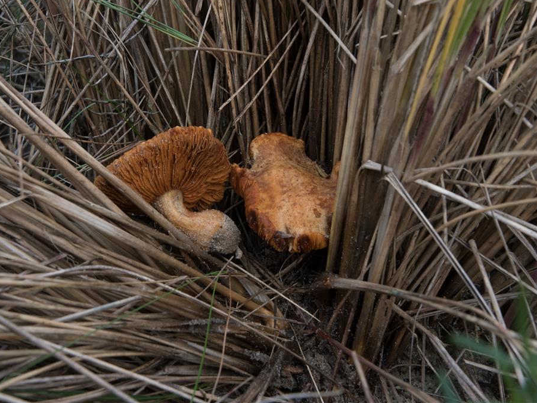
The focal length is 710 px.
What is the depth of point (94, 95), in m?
0.42
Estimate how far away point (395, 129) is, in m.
0.30
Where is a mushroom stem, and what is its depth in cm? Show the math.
Location: (200, 224)
Endpoints: (157, 198), (238, 246)
Span in pixels = sqrt((238 - 157)^2 + (246 - 198)^2) = 94 px
Actual span: about 5.1 cm
Depth = focal length * actual span / span in pixels = 710 * 5.1 / 94 = 38.5 cm
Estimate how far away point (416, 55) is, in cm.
28.8
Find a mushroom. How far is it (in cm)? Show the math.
Location: (180, 183)
Endpoints: (134, 146), (241, 236)
Span in pixels = sqrt((241 - 134)^2 + (236 - 146)^2) = 140 px
Actual span: about 7.4 cm
Depth = focal length * actual span / span in pixels = 710 * 7.4 / 140 = 37.5 cm
